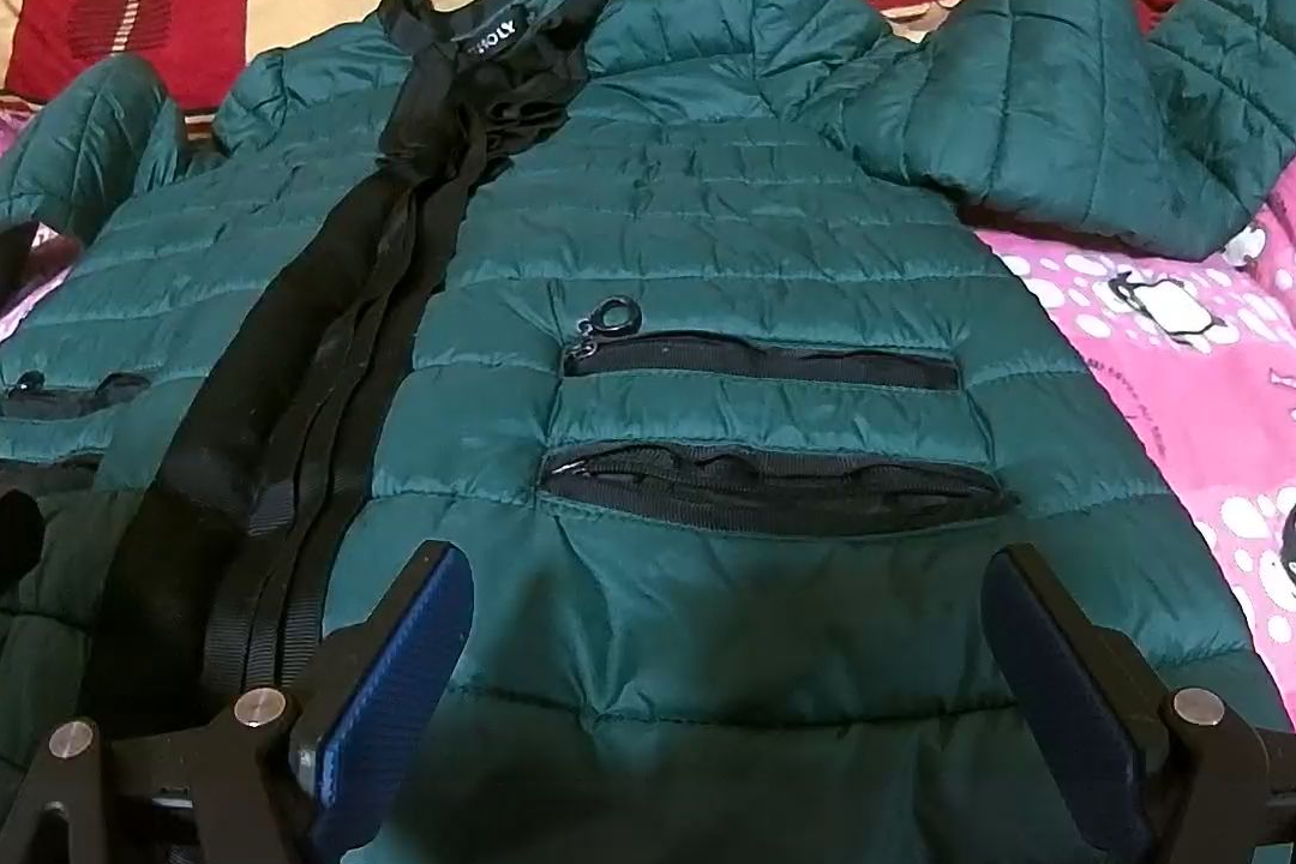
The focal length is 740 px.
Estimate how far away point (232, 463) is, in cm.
17.1
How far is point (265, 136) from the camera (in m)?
0.41
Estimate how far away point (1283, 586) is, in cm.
16.5
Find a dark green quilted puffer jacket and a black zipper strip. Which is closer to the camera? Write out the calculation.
Dark green quilted puffer jacket: pixel (732, 796), depth ≈ 11.8 cm
Black zipper strip: pixel (699, 487), depth ≈ 17.2 cm
Depths: 11.8 < 17.2
Answer: dark green quilted puffer jacket
